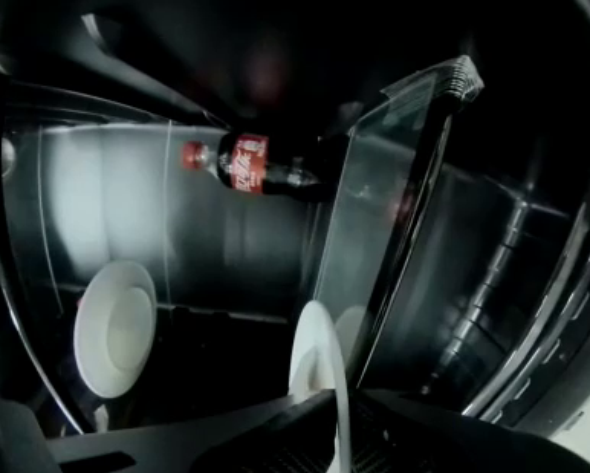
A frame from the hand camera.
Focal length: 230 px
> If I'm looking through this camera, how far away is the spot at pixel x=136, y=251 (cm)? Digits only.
31.7
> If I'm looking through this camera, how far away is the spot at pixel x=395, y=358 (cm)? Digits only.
23.7
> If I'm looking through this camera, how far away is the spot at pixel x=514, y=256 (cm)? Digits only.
17.1
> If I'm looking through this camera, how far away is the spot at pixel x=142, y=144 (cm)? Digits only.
27.9
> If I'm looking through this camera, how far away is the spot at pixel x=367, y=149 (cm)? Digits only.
13.5
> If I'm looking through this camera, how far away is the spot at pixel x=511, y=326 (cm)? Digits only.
15.7
